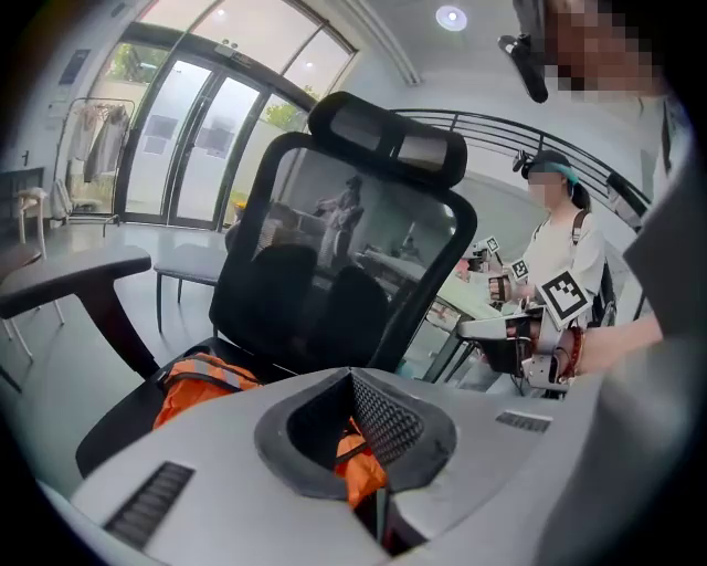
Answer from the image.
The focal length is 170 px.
i need the depth for the spot at (396, 360)
(Unit: cm) Roughly is fine. Number only.
Answer:
32
What's the camera depth reading for the spot at (329, 253)? (Unit: cm) Roughly is fine. Number only.
Answer:
31
What's the distance to the spot at (325, 186) from the camera position? (Unit: cm) Roughly is fine. Number only.
Answer:
30
What is the distance between the camera and the spot at (341, 253)? (Unit: cm) Roughly is fine. Number only.
Answer:
31
Camera-to-spot at (382, 269) range? (Unit: cm) Roughly is fine. Number only.
Answer:
31
How far is the spot at (359, 160) from where the picture was taken? (Unit: cm) Roughly is fine. Number only.
Answer:
30
How far is the spot at (386, 233) from where the picture was taken? (Unit: cm) Roughly is fine. Number only.
Answer:
31
